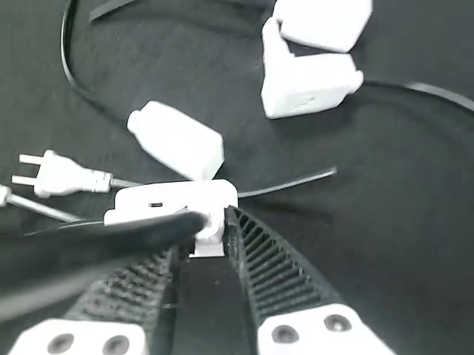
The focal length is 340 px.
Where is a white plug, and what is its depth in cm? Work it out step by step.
Location: (308, 84)
Edge pixels: (265, 67), (356, 69)
Apparent span = sqrt((356 - 265)^2 + (69 - 67)^2) = 91 px
Physical span ≈ 5.2 cm
Depth = focal length * physical span / apparent span = 340 * 5.2 / 91 = 19.4 cm
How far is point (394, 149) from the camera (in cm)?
20.1
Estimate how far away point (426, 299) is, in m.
0.175
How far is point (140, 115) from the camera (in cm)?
18.3
